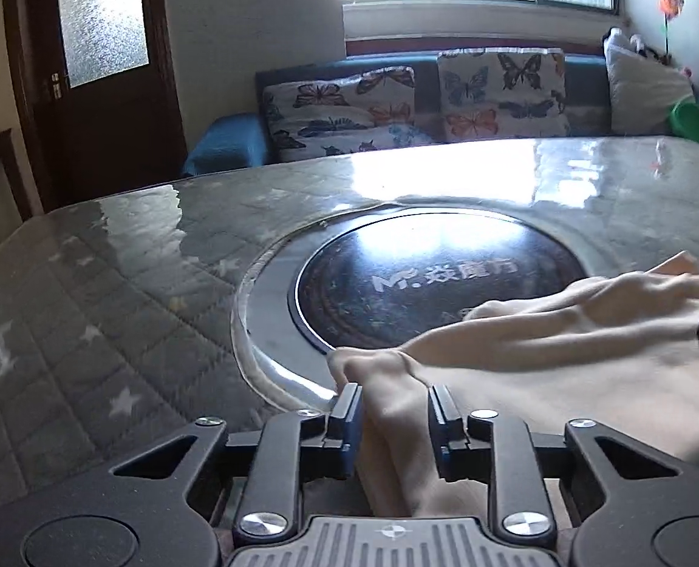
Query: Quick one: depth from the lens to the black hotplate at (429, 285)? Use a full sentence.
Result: Looking through the camera, the black hotplate at (429, 285) is about 33.3 cm away.
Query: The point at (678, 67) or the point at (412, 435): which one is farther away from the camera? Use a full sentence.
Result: Looking at the point at (678, 67) and the point at (412, 435), the one further back is the point at (678, 67).
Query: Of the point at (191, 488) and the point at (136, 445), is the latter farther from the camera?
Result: Yes.
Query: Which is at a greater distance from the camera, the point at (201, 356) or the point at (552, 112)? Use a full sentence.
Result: Comparing the point at (201, 356) with the point at (552, 112), the object at greater depth is the point at (552, 112).
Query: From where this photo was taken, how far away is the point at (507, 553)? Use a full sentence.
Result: The distance between the lens and the point at (507, 553) is 5.0 cm.
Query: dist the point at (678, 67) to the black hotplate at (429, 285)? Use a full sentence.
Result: The distance from the point at (678, 67) to the black hotplate at (429, 285) is 295.2 cm.
